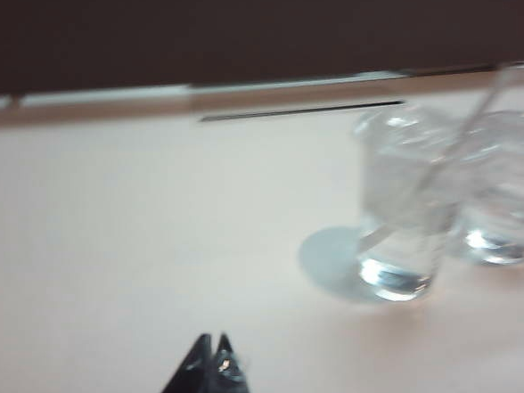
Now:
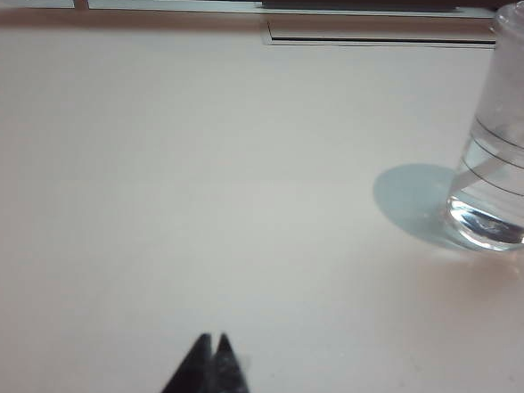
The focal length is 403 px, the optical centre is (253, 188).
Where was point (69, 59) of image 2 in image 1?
[9, 161]
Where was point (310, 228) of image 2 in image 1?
[247, 303]
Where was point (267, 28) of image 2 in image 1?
[196, 110]
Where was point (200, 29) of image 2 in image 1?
[135, 116]
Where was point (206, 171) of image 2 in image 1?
[150, 260]
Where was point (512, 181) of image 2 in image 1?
[399, 244]
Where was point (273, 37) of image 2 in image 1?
[202, 118]
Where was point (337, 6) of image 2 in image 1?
[257, 82]
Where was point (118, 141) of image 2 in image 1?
[63, 241]
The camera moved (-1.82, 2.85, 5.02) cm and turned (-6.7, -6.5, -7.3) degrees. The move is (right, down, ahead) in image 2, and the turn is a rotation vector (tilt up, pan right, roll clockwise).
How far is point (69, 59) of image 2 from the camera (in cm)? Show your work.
In image 1: (9, 161)
Lens distortion: small
Corrected for the turn = (9, 161) rotated by (6.7, 6.5, 7.3) degrees = (72, 89)
Parallax in y = 89 - 59 = 30 px
Pixels from centre = 89 - 188 = -99 px
Depth = (focal length * move down - pixels from centre * move ahead) / parallax = (403 * 2.85 - (-99) * 5.02) / 30 = (1148.55 - (-496.98)) / 30 = 1645.53 / 30 = 54.9 cm
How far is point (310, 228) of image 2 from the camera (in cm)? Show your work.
In image 1: (247, 303)
Lens distortion: small
Corrected for the turn = (247, 303) rotated by (6.7, 6.5, 7.3) degrees = (281, 255)
Parallax in x = 281 - 310 = -29 px
Pixels from centre = 281 - 253 = 28 px
Depth = (focal length * move right - pixels from centre * move ahead) / parallax = (403 * (-1.82) - 28 * 5.02) / (-29) = (-733.46 - 140.56) / (-29) = -874.02 / (-29) = 30.1 cm
